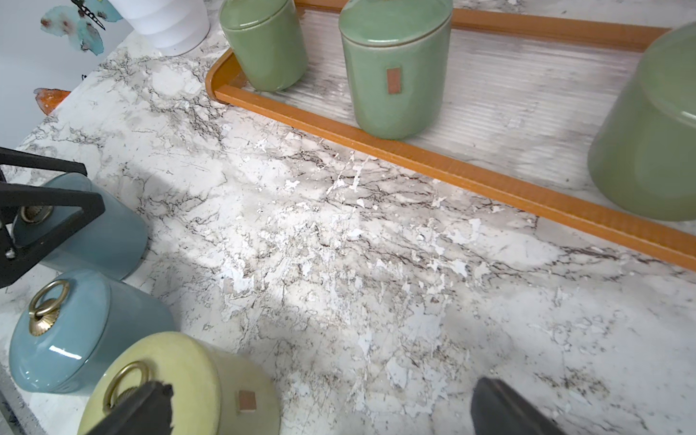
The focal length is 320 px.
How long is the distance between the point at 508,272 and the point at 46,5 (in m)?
0.75

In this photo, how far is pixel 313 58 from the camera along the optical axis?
375 millimetres

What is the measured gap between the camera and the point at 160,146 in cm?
37.1

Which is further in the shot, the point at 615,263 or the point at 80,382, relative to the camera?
the point at 615,263

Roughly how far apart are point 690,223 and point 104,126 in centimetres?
59.7

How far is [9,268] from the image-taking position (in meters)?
0.18

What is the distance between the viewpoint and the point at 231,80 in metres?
0.37

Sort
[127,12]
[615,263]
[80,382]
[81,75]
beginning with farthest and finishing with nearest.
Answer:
[81,75] > [127,12] > [615,263] > [80,382]

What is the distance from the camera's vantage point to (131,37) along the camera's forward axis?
0.52m

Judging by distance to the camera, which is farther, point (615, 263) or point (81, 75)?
point (81, 75)

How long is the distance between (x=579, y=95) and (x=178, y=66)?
0.48 m

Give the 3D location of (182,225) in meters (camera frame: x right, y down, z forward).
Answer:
(-0.168, 0.007, 0.308)

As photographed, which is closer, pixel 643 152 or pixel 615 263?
pixel 643 152

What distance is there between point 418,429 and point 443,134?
215 millimetres

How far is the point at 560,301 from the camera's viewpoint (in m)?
0.22

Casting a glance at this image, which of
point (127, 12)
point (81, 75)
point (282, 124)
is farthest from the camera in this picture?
point (81, 75)

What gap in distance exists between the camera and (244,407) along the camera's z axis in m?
0.17

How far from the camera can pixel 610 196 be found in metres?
0.22

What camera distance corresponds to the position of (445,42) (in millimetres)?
234

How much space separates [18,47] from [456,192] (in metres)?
0.69

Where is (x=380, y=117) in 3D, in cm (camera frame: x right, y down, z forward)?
(2.5, -7.5, 26.5)

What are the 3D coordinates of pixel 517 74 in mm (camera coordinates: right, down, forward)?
(153, -123, 315)

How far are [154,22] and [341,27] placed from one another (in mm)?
333
